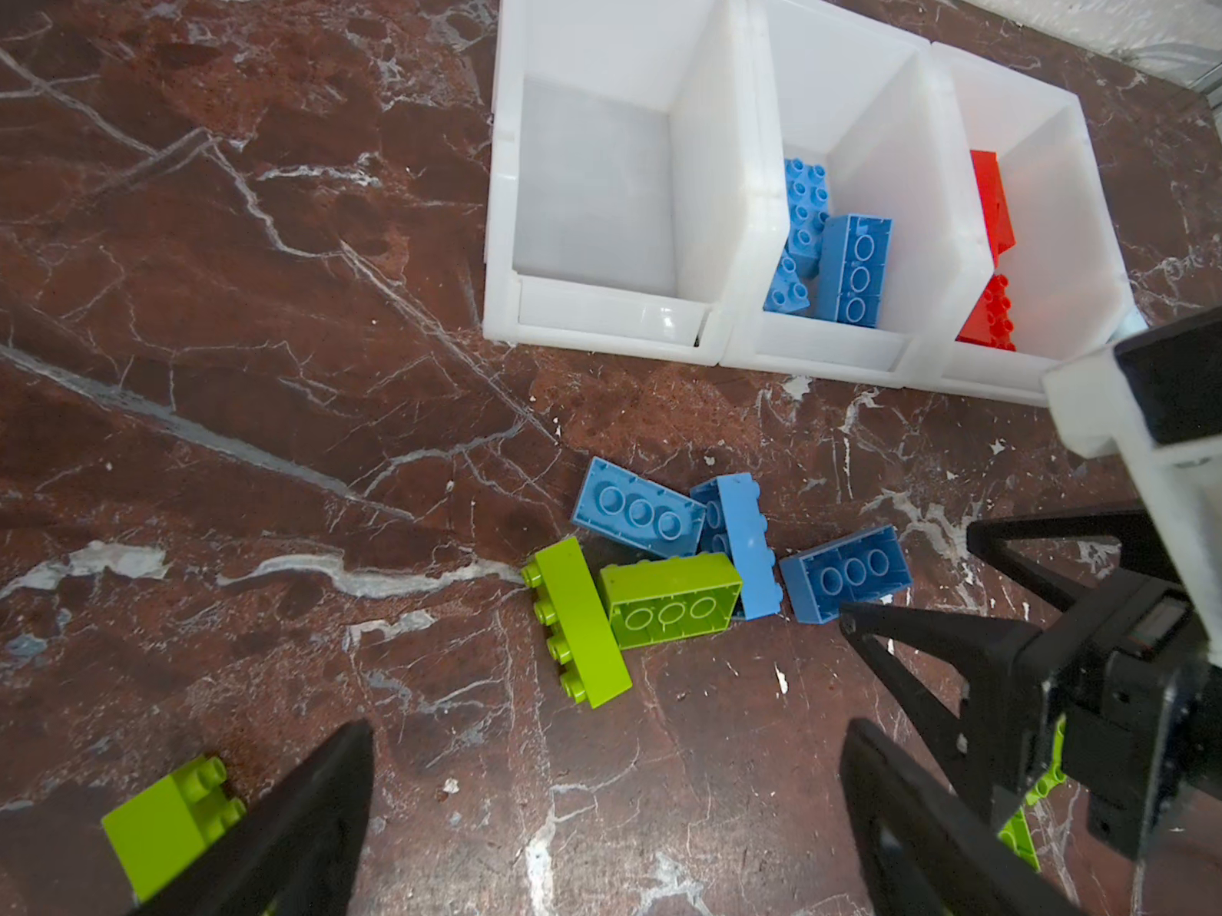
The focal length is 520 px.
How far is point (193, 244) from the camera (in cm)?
23.6
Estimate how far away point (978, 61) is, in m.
0.31
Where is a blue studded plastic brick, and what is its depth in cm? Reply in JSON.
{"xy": [631, 510], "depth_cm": 25.4}
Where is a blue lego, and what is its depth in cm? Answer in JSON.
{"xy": [733, 535], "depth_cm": 24.5}
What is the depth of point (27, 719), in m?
0.18
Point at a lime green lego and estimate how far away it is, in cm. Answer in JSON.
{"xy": [570, 609], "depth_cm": 21.6}
